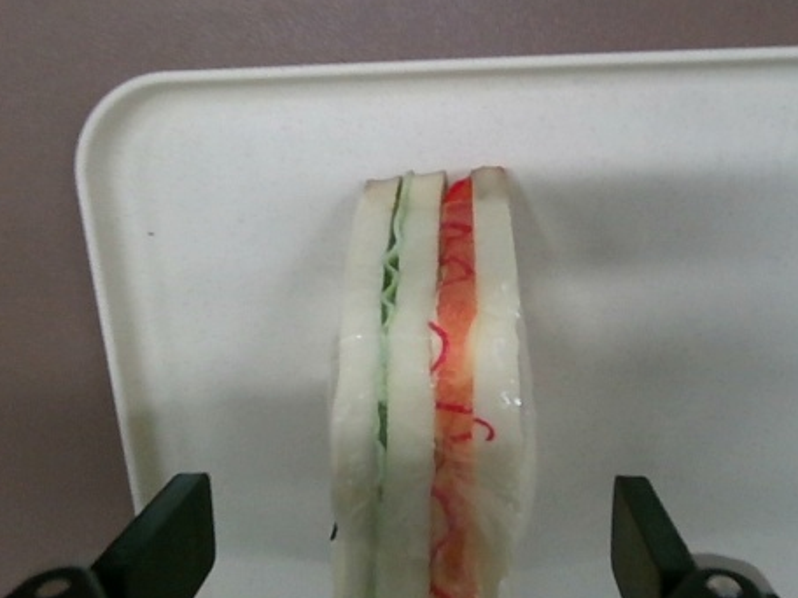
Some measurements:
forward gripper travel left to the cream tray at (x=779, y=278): 7.0 centimetres
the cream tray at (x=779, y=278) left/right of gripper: Right
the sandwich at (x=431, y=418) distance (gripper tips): 1.6 centimetres
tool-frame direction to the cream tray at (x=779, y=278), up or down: Up
